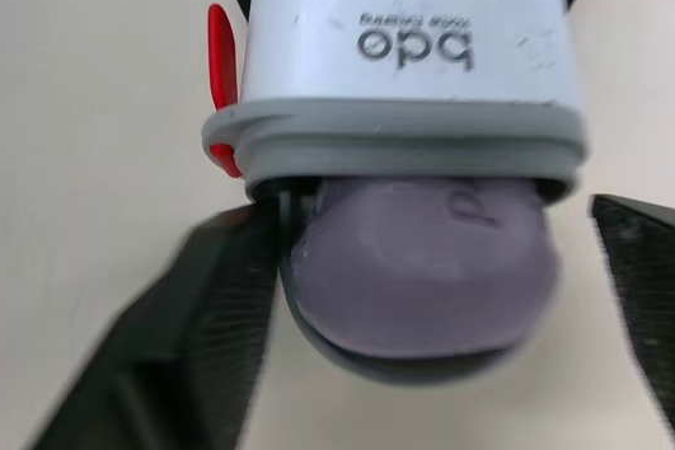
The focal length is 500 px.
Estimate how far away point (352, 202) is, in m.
0.080
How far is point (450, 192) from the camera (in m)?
0.082
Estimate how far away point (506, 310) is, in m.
0.079
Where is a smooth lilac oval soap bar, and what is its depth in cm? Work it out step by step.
Position in the image: (413, 270)
Endpoints: (292, 268), (556, 270)
Size in the image = sqrt((556 - 292)**2 + (270 - 268)**2) = 264 px
Real size ~ 4.4 cm
Distance from the camera = focal length * real size / size in the image = 500 * 4.4 / 264 = 8.3 cm
